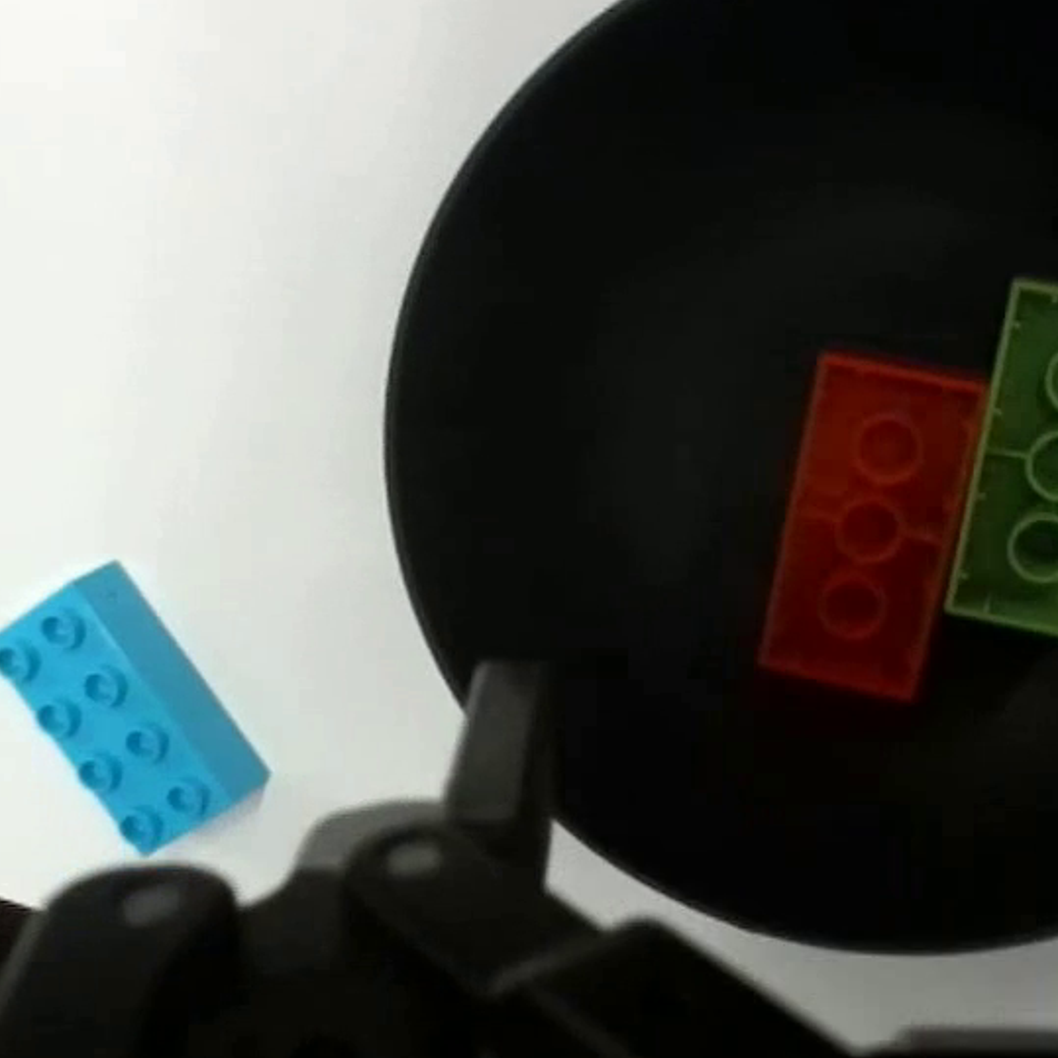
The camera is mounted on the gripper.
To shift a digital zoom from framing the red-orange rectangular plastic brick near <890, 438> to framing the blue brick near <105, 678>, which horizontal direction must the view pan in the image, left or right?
left
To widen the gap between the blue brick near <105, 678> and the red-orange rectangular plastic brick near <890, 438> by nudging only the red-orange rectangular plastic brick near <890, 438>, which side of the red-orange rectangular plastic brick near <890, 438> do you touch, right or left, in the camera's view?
left
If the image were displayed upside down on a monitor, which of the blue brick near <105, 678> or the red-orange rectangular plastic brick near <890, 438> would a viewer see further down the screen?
the red-orange rectangular plastic brick
